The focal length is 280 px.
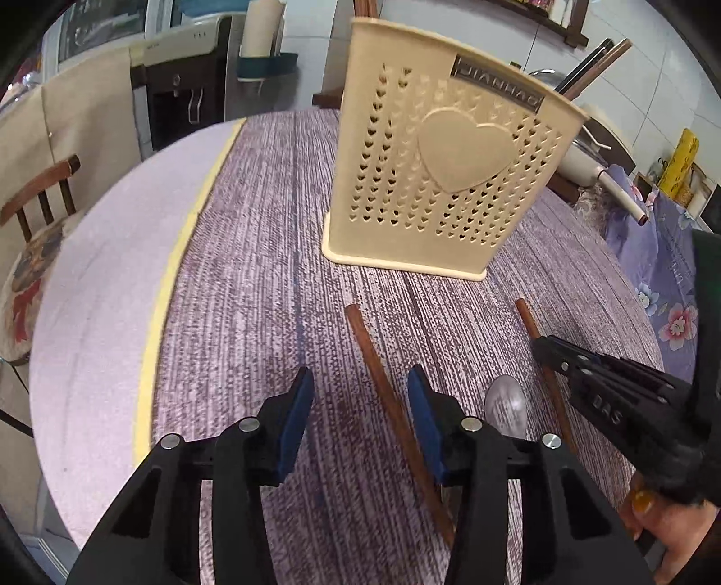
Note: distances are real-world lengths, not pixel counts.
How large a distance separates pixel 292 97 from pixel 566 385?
940mm

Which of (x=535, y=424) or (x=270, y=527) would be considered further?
(x=535, y=424)

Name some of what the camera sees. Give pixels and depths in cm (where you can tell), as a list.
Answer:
- spoon (505,405): 13.2 cm
- wooden chair (39,184)
- cream utensil holder (446,180): 13.9 cm

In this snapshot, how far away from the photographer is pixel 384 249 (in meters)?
0.186

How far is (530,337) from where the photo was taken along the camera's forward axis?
183 mm

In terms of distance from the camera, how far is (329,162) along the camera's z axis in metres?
0.288

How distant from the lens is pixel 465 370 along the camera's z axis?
0.511 feet

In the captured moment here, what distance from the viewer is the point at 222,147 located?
286 millimetres

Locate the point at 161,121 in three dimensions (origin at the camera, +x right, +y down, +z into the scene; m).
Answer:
(-0.599, -0.544, 0.530)

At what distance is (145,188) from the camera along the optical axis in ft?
0.703

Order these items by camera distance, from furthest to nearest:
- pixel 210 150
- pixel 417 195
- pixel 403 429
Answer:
pixel 210 150
pixel 417 195
pixel 403 429

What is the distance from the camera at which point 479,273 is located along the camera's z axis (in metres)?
0.207

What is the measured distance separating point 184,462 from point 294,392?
0.046 meters

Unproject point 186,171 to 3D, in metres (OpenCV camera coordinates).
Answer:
(-0.198, -0.149, 0.242)

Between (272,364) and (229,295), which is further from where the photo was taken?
(229,295)

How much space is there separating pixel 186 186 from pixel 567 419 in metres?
0.390

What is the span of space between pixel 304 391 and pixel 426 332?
3.69 inches

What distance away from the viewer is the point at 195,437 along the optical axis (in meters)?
0.105
